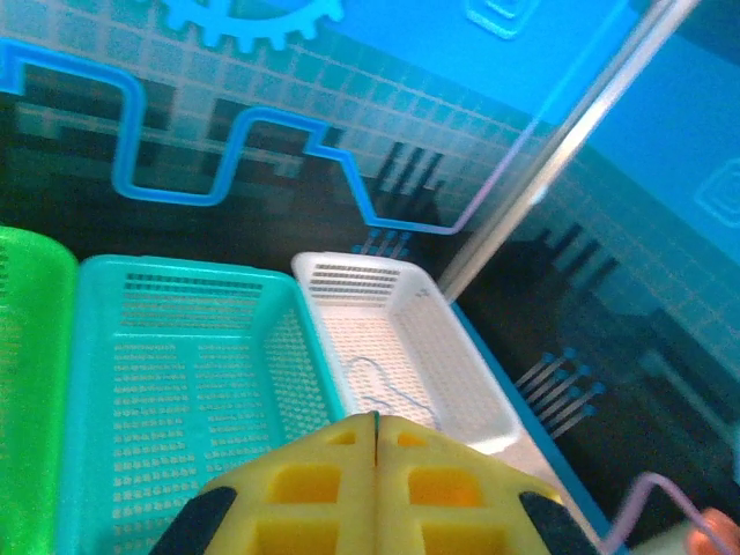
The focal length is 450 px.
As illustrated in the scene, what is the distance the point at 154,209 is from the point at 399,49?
367mm

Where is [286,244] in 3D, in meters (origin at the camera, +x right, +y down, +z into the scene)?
(-0.132, -0.051, 0.714)

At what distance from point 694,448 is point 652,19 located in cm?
63.5

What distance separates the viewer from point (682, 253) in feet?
2.166

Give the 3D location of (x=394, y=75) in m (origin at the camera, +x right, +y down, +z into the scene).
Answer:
(0.032, -0.259, 0.578)

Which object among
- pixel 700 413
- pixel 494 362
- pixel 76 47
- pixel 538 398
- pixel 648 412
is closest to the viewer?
pixel 76 47

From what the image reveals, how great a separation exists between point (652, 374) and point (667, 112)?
1.312 feet

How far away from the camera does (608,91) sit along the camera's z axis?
722 mm

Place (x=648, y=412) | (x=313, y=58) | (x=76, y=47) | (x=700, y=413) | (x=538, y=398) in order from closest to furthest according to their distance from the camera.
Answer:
(x=76, y=47)
(x=313, y=58)
(x=700, y=413)
(x=648, y=412)
(x=538, y=398)

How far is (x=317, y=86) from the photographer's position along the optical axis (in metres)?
0.543

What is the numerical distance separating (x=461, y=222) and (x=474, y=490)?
836 mm

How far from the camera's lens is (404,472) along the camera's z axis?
6.9cm

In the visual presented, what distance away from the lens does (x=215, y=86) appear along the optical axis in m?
0.491

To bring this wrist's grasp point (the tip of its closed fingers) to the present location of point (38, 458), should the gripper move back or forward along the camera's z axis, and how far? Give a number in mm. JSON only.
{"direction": "forward", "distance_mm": 259}

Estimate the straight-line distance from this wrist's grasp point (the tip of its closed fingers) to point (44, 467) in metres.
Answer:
0.373

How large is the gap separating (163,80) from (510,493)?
520 mm

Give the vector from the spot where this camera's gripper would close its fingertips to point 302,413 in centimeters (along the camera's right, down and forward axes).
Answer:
(-8.2, 12.8, 44.3)

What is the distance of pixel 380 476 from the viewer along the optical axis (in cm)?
6.8

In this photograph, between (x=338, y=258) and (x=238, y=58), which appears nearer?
(x=238, y=58)

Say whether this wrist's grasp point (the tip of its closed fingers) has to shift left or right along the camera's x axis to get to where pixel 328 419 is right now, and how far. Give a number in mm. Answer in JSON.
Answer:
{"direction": "left", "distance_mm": 47}

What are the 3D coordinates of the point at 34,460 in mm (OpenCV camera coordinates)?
(-271, 149, 360)

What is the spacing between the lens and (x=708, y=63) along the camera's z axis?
0.635 meters

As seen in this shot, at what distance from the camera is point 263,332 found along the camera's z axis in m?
0.639

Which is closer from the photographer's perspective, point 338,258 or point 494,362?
point 338,258

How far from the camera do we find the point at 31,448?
0.380 metres

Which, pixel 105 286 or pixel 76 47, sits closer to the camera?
pixel 76 47

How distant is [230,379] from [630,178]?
26.77 inches
